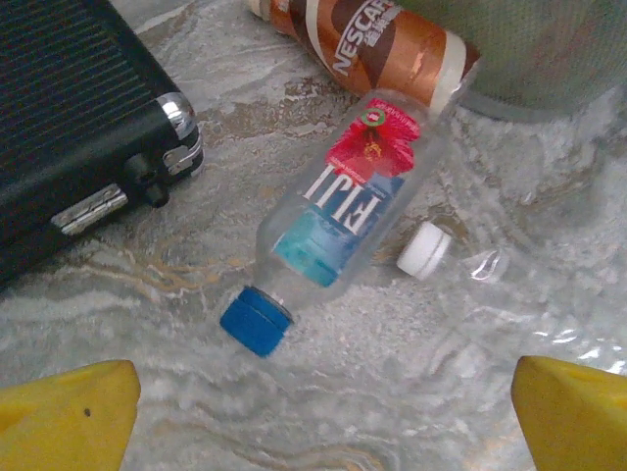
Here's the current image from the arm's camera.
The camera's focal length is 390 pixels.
Query: From the camera's view, which side of the orange-brown bottle located at (382,44) should I push, right or left, to slide it toward the blue cap located at (257,318)?
Result: Right.
Query: If the orange-brown bottle located at (382,44) tows the blue cap located at (257,318) behind it, which way is the pair heading in the image, right or left?
Result: Right.
